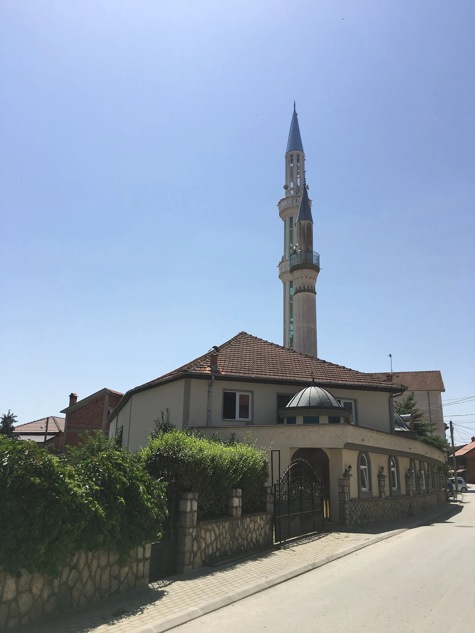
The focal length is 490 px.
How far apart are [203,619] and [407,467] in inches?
805

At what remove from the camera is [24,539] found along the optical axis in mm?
6625

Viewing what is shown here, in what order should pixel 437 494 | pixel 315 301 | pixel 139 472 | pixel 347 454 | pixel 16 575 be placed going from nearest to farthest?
pixel 16 575 < pixel 139 472 < pixel 347 454 < pixel 437 494 < pixel 315 301

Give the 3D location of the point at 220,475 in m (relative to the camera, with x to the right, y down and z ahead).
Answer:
(-0.40, 3.76, 11.53)

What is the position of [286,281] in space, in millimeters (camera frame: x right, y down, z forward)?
(7484, -5378, 74688)

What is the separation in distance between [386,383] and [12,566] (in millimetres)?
20921

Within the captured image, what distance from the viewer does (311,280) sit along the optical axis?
48.8m

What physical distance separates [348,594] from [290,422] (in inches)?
482

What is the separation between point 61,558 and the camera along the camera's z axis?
274 inches

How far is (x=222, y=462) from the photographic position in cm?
1159

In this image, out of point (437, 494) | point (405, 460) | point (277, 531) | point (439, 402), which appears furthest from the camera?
point (439, 402)

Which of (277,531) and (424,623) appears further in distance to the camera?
(277,531)

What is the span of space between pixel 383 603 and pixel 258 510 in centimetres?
543

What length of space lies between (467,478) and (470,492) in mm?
23444

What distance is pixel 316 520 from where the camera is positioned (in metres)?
15.9

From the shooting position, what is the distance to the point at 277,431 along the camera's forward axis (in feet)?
61.6

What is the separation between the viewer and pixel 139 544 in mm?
8586

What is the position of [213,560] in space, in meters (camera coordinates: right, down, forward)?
(-0.53, 5.36, 10.75)

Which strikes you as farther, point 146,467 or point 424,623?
point 146,467

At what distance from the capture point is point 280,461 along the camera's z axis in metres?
18.6

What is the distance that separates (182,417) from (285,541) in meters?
7.98

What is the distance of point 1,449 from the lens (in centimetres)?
687

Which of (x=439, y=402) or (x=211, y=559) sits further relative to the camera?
(x=439, y=402)
